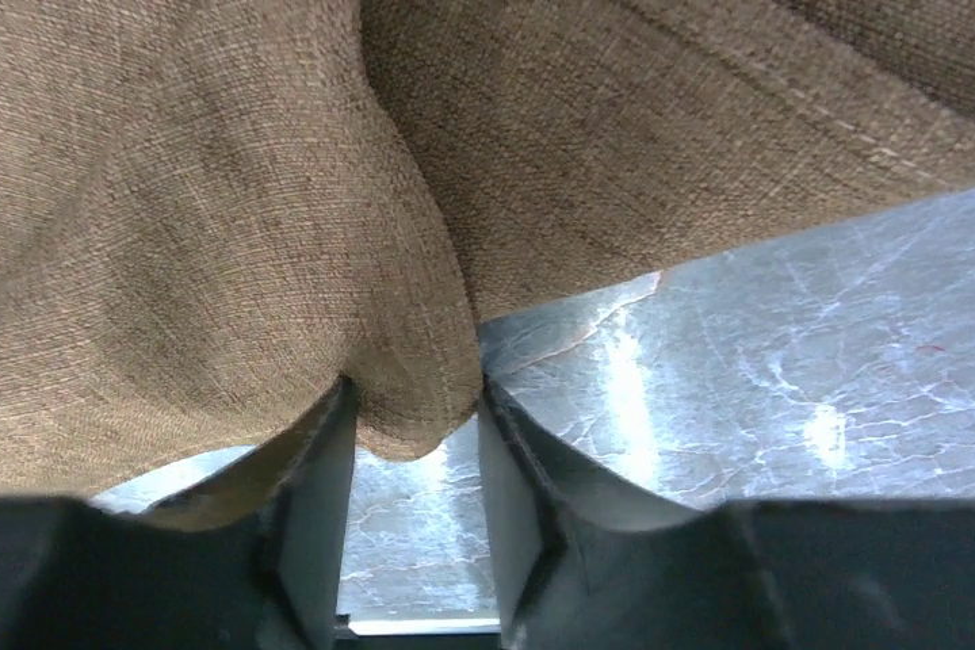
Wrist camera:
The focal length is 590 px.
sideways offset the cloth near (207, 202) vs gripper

Left 4.1cm.

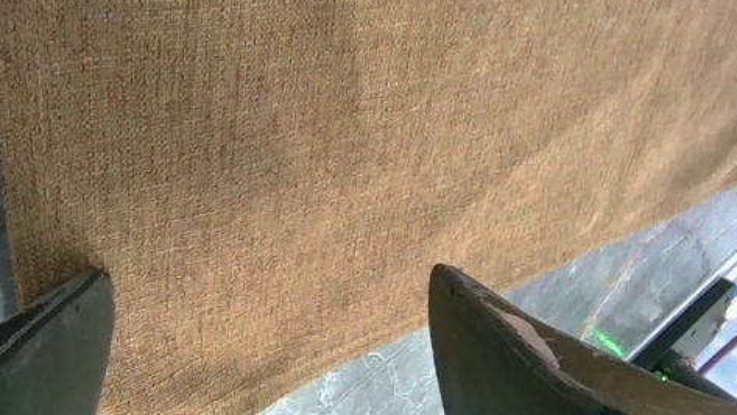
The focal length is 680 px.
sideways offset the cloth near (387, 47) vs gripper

Right 3.0cm.

